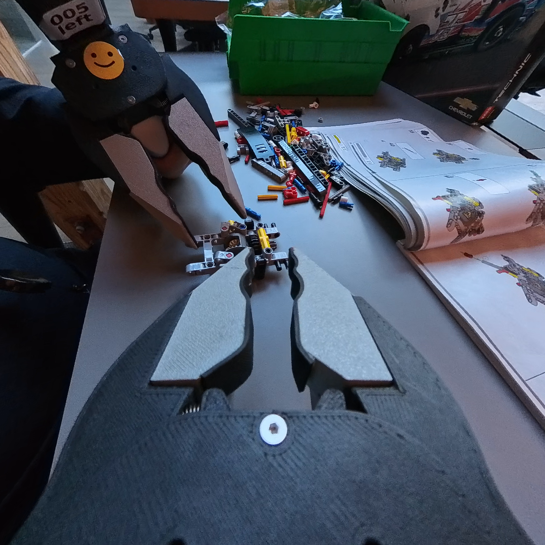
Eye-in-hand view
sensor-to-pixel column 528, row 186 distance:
0.220 meters
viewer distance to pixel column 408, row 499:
0.041 meters
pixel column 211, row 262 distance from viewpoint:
0.190 meters
